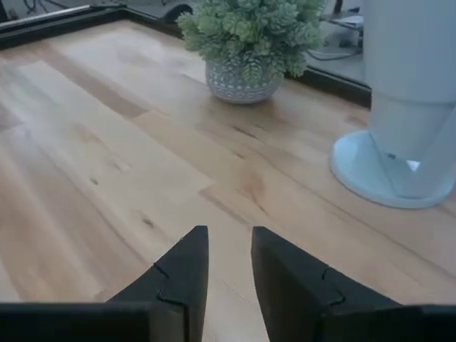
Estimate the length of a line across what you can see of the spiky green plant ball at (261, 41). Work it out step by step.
Actual size ≈ 14.1 cm
Opposite edges: (185, 41), (320, 41)
Apparent size = 320 - 185 = 135 px
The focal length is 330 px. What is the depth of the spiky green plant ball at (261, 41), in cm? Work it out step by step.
Distance = focal length · actual size / apparent size = 330 · 14.1 / 135 = 34.5 cm
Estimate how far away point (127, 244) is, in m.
0.25
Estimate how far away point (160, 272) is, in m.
0.07
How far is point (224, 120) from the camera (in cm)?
37.8
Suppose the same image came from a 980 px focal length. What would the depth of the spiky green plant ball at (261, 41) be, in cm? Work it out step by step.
Distance = focal length · actual size / apparent size = 980 · 14.1 / 135 = 102.4 cm
